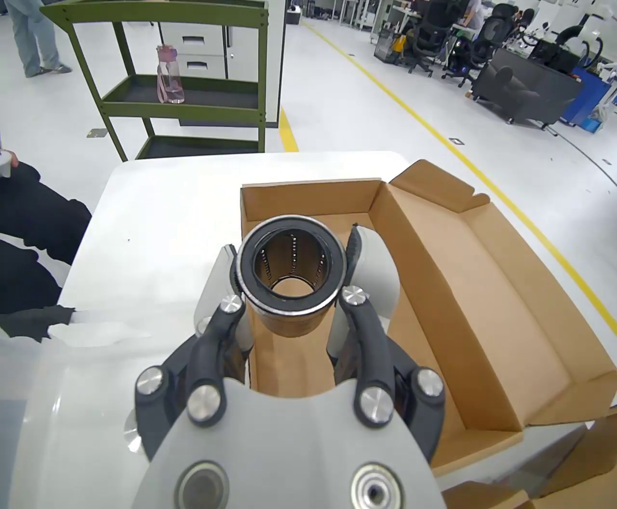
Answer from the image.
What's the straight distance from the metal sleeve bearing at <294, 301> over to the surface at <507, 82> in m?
roughly 3.65 m
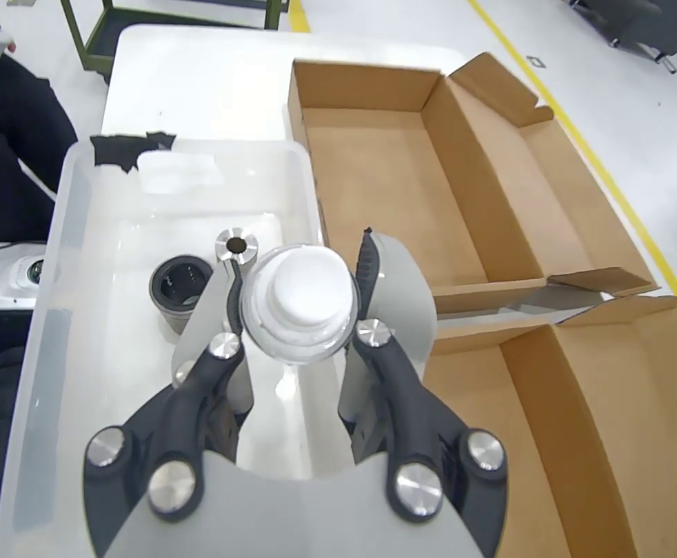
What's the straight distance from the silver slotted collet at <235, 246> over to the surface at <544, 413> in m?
roughly 0.33 m
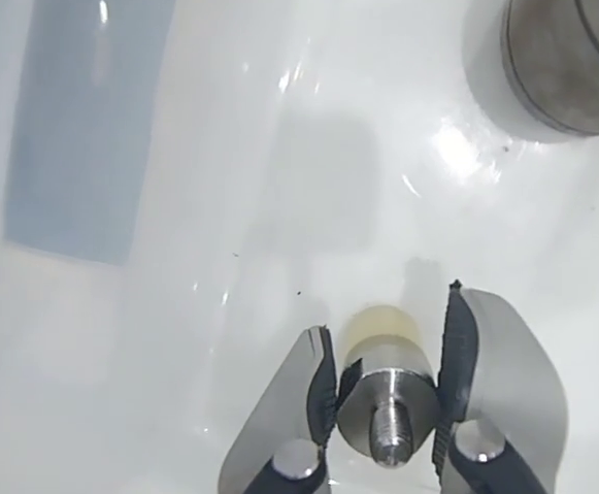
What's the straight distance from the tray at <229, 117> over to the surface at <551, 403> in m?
roughly 0.11 m
